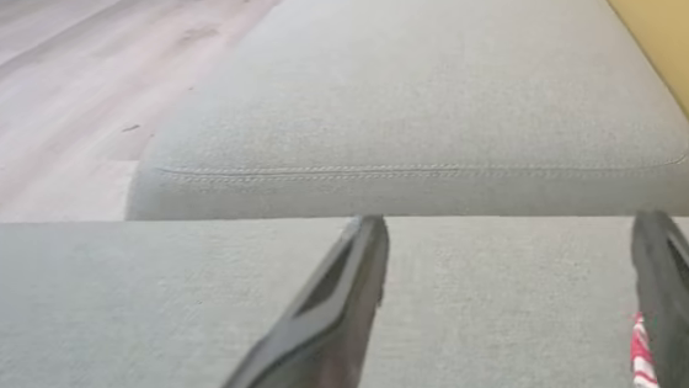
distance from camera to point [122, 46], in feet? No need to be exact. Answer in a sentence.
Point [122, 46] has a depth from the camera of 7 feet.
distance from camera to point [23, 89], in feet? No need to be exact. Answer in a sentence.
Point [23, 89] has a depth from the camera of 6 feet.
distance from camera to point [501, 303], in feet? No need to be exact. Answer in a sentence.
Point [501, 303] has a depth from the camera of 1 foot.
